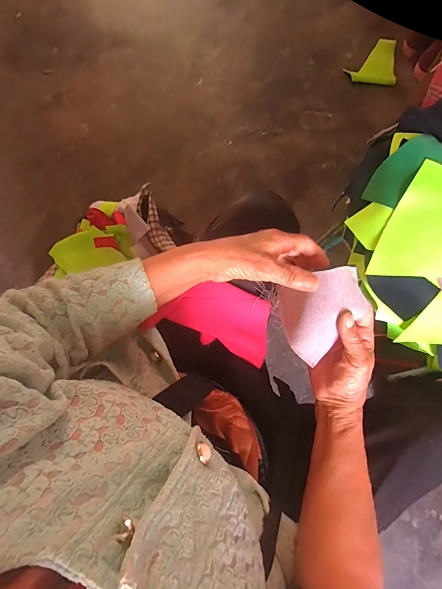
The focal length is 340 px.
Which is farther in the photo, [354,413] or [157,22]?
[157,22]

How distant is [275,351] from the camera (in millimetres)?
837

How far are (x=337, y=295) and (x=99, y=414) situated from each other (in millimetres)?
258

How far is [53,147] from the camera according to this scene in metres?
0.961

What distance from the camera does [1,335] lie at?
25.9cm

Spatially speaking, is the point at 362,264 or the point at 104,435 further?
the point at 362,264

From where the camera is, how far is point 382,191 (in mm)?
420

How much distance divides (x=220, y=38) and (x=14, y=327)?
108.3 centimetres

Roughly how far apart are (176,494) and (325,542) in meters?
0.208

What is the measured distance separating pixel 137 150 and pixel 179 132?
0.130 m

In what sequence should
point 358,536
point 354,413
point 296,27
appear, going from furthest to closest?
point 296,27, point 354,413, point 358,536

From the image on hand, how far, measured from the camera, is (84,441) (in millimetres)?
228

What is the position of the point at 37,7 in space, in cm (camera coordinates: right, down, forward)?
(-57.1, -89.3, 104.4)

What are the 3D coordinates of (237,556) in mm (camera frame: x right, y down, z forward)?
(12, 184, 235)

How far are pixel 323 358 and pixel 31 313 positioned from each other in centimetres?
31.7

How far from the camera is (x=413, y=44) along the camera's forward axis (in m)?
0.968

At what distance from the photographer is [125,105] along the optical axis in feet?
3.198

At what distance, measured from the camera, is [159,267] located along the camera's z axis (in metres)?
0.339

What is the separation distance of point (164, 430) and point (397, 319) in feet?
1.094

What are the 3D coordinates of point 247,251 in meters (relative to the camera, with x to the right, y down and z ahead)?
(0.027, -0.044, 0.342)

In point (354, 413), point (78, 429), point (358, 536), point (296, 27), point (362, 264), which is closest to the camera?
point (78, 429)

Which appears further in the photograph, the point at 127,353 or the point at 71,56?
the point at 71,56

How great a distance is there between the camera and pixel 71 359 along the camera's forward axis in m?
0.336
